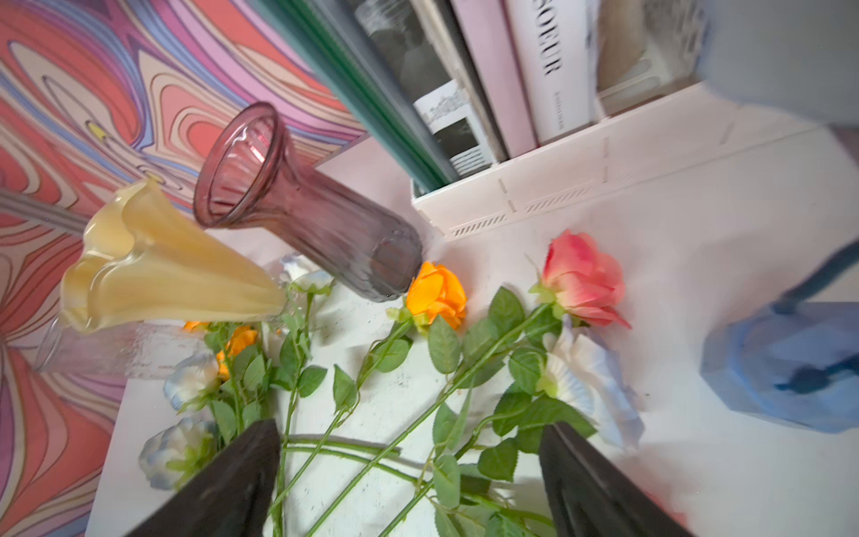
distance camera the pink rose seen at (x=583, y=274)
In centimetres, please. Roughly 23.4 centimetres.
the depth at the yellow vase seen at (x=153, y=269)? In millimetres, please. Maybe 272 millimetres.
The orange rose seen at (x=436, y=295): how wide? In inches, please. 2.3 inches, roughly.
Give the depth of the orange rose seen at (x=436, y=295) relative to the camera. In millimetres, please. Approximately 301 millimetres.
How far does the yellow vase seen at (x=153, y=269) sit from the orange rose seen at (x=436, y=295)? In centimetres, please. Straight line: 26.1 centimetres.
